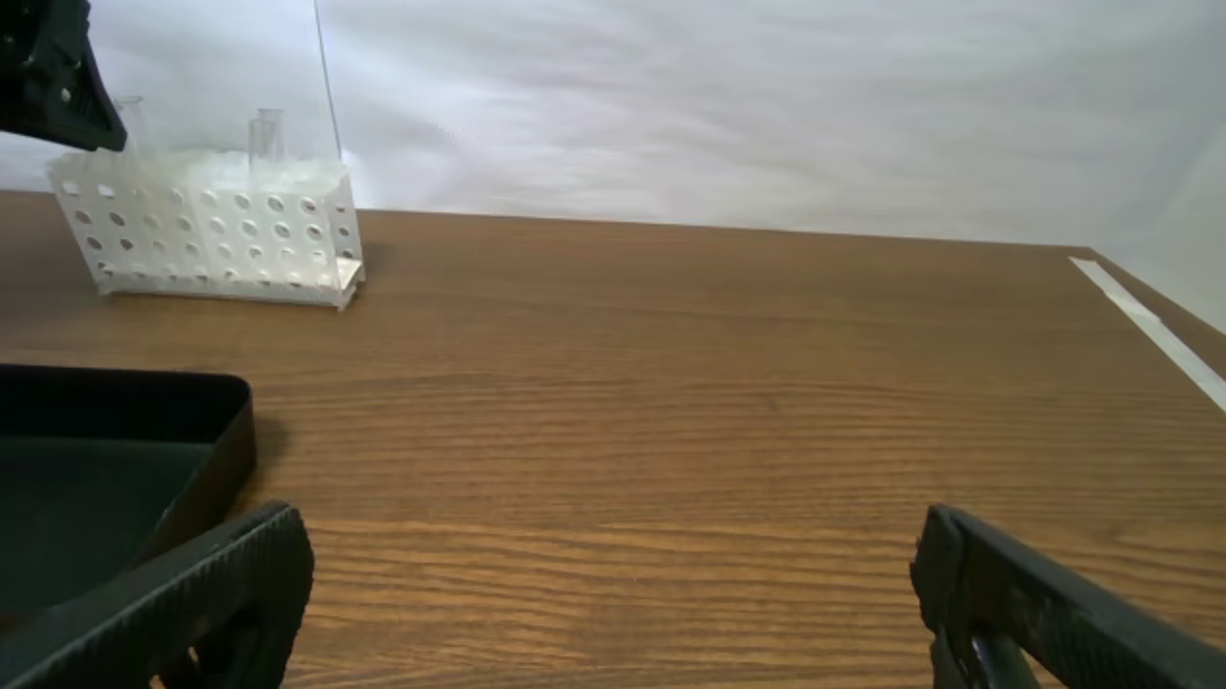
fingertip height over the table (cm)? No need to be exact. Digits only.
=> 17
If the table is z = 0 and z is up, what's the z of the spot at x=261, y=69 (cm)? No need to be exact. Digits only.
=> 12
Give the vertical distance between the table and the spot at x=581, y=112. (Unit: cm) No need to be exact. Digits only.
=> 10
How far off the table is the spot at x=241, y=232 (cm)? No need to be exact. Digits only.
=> 6
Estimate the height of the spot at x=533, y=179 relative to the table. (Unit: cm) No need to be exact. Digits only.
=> 4
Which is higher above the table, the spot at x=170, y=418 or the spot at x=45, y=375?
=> spot at x=45, y=375
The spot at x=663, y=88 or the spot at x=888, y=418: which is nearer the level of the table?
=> spot at x=888, y=418
